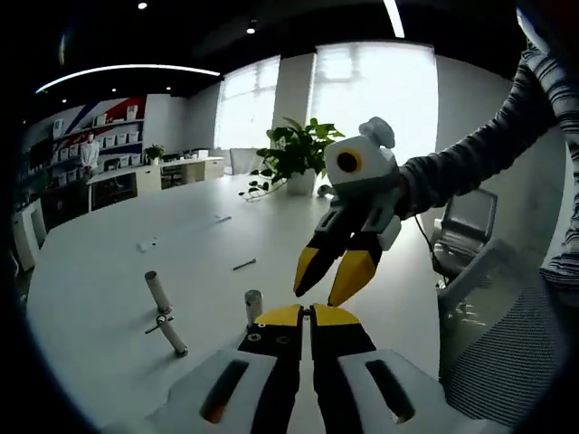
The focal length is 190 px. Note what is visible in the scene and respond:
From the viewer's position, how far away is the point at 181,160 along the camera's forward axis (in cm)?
270.3

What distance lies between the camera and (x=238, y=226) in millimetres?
507

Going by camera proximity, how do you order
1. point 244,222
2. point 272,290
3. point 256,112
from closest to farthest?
1. point 272,290
2. point 244,222
3. point 256,112

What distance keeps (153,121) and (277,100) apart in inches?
142.23

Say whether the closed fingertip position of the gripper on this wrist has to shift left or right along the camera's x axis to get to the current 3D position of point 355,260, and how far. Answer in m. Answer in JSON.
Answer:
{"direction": "right", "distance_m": 0.040}

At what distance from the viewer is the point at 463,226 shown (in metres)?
1.083

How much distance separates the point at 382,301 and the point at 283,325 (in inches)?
10.14

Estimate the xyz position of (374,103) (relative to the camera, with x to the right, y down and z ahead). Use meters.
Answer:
(1.006, -1.605, 2.136)

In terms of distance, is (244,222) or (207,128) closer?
(244,222)

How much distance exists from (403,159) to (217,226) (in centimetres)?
245.1

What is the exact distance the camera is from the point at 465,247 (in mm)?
1019

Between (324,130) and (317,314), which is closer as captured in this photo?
(317,314)

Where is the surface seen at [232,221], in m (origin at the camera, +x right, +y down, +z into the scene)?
(-0.201, 0.001, 0.538)

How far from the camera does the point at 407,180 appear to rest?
0.215 m

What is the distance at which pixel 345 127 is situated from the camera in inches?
96.45

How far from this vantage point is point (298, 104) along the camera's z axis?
2.530m

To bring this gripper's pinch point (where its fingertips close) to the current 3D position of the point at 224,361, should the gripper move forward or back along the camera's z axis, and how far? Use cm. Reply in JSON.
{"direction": "back", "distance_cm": 6.5}

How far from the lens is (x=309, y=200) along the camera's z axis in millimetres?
823

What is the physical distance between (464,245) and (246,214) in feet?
4.800

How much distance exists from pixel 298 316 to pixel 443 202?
11.00 inches

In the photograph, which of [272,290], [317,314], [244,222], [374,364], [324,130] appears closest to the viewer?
[374,364]

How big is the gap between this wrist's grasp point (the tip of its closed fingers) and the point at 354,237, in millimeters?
81

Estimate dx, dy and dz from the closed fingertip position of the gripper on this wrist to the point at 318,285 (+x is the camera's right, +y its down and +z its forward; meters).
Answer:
(0.026, 0.053, 0.201)

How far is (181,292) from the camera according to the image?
250 mm

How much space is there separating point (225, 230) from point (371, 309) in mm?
393

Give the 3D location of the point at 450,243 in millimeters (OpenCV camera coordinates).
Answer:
(1075, 167, 1078)

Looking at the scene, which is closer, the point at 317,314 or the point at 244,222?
the point at 317,314
